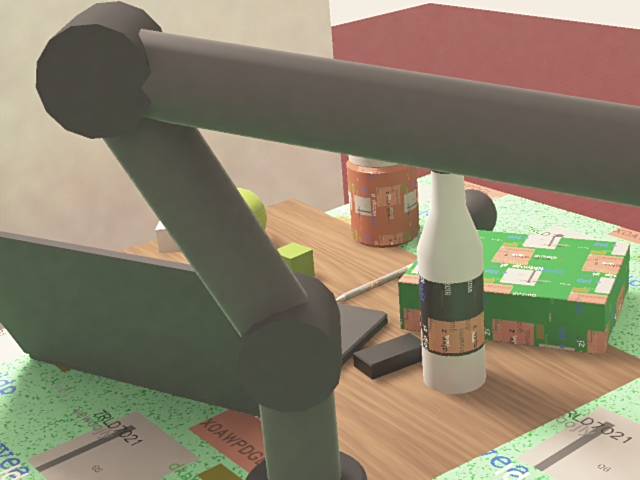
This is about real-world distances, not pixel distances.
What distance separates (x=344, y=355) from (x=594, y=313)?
248 millimetres

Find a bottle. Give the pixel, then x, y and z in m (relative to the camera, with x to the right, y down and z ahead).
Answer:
(451, 291), at (0.119, 0.047, 0.961)

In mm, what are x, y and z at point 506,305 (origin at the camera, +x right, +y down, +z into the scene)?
(187, 66, 1069)

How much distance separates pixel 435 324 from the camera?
981 mm

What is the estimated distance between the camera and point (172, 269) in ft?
2.802

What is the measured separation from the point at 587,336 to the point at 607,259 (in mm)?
111

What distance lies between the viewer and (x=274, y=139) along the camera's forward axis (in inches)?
26.40

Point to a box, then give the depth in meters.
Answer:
(542, 290), 1.062 meters

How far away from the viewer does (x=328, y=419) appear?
2.617ft

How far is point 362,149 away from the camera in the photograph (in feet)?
2.131

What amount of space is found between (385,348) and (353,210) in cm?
31.6

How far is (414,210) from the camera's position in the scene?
1334 millimetres

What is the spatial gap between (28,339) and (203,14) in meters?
0.633

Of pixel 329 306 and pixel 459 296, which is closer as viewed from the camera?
pixel 329 306

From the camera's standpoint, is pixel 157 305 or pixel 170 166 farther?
pixel 157 305

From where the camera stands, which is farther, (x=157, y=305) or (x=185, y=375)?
(x=185, y=375)

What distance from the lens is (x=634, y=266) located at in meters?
1.230

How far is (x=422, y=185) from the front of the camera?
1540 mm

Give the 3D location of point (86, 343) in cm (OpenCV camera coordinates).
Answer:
(-22.8, 10.1, 104.1)
